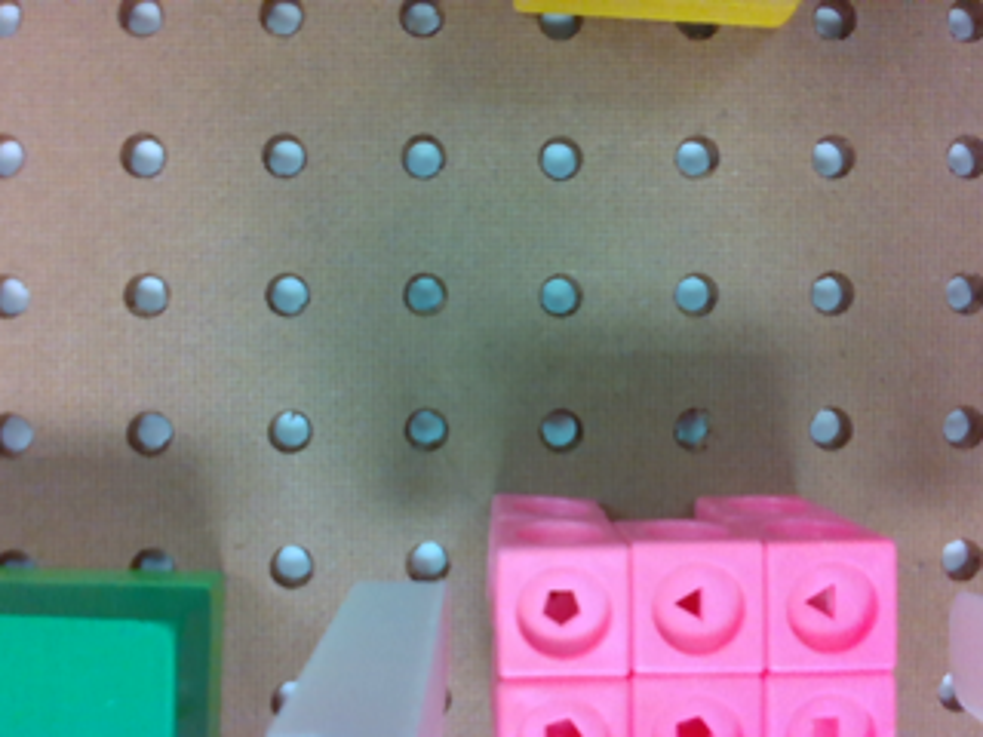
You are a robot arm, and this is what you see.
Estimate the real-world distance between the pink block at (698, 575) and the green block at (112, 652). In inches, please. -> roughly 4 inches
